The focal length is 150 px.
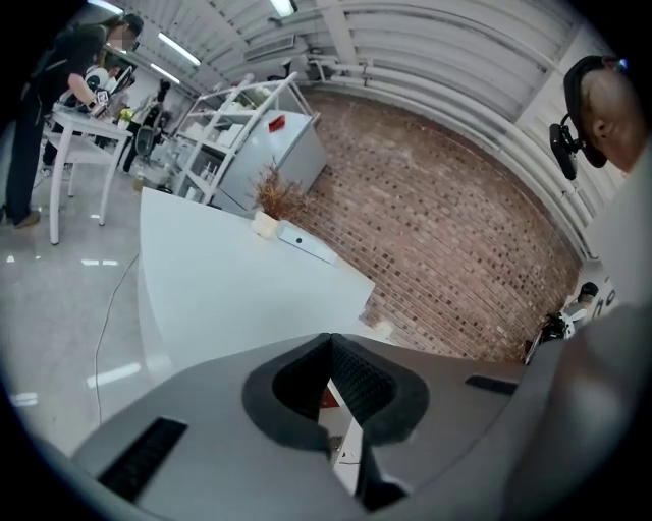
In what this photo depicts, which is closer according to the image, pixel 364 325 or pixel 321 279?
pixel 321 279

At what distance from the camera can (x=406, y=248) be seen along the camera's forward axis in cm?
129.3

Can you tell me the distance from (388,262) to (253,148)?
153.6 cm

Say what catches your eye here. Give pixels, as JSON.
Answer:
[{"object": "table", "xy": [83, 123]}]

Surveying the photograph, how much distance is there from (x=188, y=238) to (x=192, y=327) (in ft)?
0.705

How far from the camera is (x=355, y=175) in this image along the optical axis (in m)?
1.429

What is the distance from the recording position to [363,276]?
3.764 ft

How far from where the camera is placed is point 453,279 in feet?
3.804

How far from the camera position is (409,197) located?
1281 millimetres

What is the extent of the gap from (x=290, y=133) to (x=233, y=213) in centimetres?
72.8

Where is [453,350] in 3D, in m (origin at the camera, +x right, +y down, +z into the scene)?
(1.213, 0.911, 1.127)

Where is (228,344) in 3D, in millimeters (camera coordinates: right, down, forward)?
(-116, 101, 146)

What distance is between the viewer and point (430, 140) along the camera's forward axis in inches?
46.85

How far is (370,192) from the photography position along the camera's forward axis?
1.387 m

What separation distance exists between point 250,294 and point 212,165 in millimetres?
1925

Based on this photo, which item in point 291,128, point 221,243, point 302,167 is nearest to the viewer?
point 221,243

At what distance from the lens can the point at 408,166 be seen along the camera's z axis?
4.176 feet

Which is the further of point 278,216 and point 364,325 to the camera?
point 364,325
